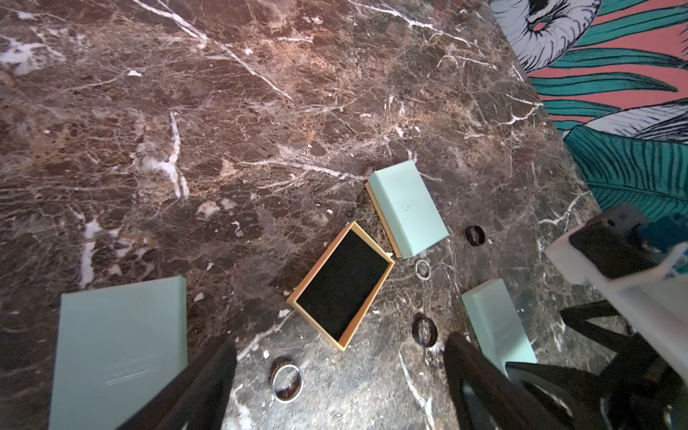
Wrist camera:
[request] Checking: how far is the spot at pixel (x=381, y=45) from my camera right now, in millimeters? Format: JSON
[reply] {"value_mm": 336}
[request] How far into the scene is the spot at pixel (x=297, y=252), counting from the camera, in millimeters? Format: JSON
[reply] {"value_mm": 203}
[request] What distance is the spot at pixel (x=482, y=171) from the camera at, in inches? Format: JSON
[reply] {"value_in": 13.2}
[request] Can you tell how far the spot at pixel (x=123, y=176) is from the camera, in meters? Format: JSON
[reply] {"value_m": 0.172}
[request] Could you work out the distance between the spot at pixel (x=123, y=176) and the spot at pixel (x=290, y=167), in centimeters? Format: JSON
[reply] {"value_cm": 12.1}
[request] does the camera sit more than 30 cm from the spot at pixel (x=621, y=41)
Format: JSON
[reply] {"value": true}
